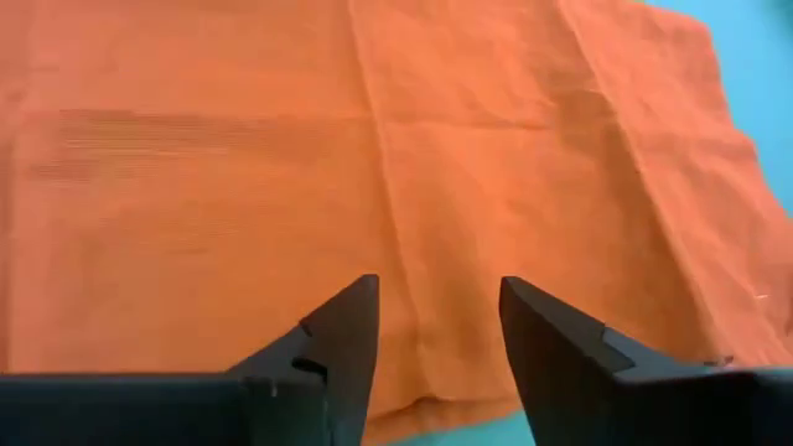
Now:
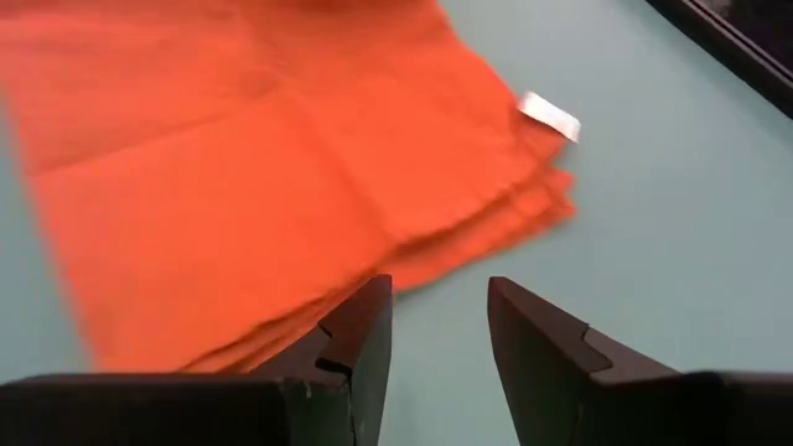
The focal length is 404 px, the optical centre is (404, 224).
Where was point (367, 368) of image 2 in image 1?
on the gripper
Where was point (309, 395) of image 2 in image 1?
on the gripper
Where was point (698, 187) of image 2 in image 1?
out of view
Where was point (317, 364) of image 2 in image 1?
on the gripper
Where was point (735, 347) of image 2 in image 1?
out of view
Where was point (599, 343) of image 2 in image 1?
on the gripper
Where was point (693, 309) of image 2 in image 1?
out of view
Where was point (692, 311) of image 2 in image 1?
out of view
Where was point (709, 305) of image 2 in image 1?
out of view
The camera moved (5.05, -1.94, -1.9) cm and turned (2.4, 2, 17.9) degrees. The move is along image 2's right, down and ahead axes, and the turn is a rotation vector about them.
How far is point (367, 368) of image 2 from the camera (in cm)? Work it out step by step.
In image 1: it moves with the camera, so can't triangulate
Depth by eye ~ 7.0 cm
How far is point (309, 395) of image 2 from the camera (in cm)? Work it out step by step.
In image 1: it moves with the camera, so can't triangulate
Depth by eye ~ 4.2 cm
